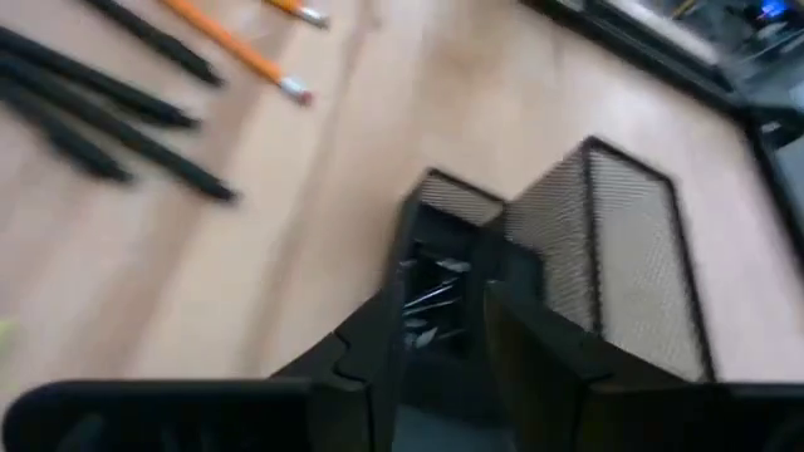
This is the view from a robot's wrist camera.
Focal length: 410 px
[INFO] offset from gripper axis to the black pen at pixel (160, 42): left: 14.7 cm and up: 7.4 cm
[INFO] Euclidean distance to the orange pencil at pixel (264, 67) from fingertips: 20.3 cm
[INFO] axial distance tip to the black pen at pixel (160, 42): 14.8 cm
